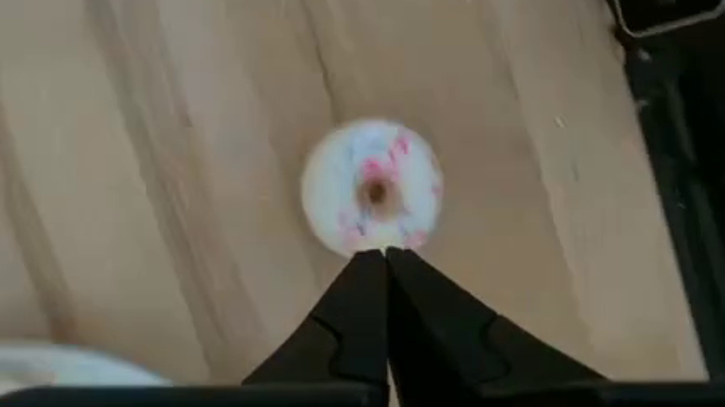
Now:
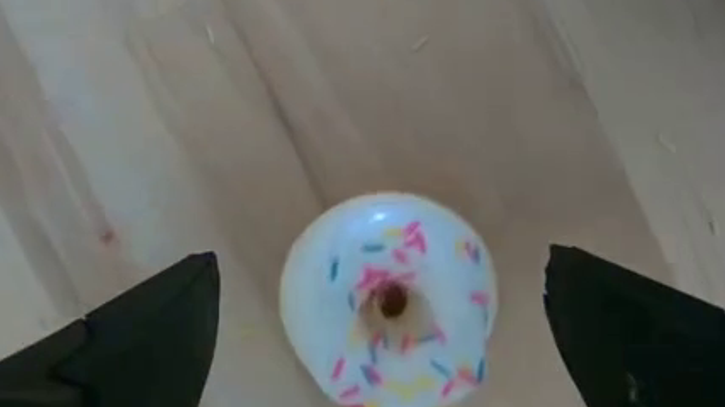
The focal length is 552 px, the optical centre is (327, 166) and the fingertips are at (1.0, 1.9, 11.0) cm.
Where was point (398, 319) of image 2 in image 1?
[378, 202]
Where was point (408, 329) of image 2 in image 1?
[385, 206]
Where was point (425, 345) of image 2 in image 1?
[396, 215]
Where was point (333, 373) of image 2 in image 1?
[340, 221]
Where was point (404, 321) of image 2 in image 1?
[383, 202]
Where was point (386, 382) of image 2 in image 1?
[368, 236]
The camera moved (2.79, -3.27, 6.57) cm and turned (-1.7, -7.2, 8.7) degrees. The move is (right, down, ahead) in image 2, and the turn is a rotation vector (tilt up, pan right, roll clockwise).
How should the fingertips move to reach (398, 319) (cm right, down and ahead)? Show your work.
Match in image 1: (378, 202)
Lens distortion: small
With the camera's turn undone = (378, 202) rotated by (1.7, 7.2, -8.7) degrees = (453, 173)
Parallax in y = 173 - 319 = -146 px
Pixels from centre = 173 - 166 = 7 px
Depth = (focal length * move down - pixels from centre * move ahead) / parallax = (552 * (-3.27) - 7 * 6.57) / (-146) = (-1805.04 - 45.99) / (-146) = -1851.03 / (-146) = 12.7 cm
Right of the camera = (x - centre x) * depth / focal length = (398 - 327) * 12.7 / 552 = 1.6 cm
Down from the camera = (y - centre y) * depth / focal length = (319 - 166) * 12.7 / 552 = 3.5 cm
Offset = (right, down, depth) - fingertips = (1.6, 3.5, 12.7) - (1.0, 1.9, 11.0) = (0.6, 1.6, 1.7) cm
Would closing now pinch that exact spot? no
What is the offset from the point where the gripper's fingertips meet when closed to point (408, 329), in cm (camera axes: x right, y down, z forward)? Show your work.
Match in image 1: (385, 206)
Lens distortion: small
With the camera's turn undone = (385, 206) rotated by (1.7, 7.2, -8.7) degrees = (460, 176)
Parallax in y = 176 - 329 = -153 px
Pixels from centre = 176 - 166 = 10 px
Depth = (focal length * move down - pixels from centre * move ahead) / parallax = (552 * (-3.27) - 10 * 6.57) / (-153) = (-1805.04 - 65.7) / (-153) = -1870.74 / (-153) = 12.2 cm
Right of the camera = (x - centre x) * depth / focal length = (408 - 327) * 12.2 / 552 = 1.8 cm
Down from the camera = (y - centre y) * depth / focal length = (329 - 166) * 12.2 / 552 = 3.6 cm
Offset = (right, down, depth) - fingertips = (1.8, 3.6, 12.2) - (1.0, 1.9, 11.0) = (0.8, 1.7, 1.2) cm
Would closing now pinch that exact spot? no
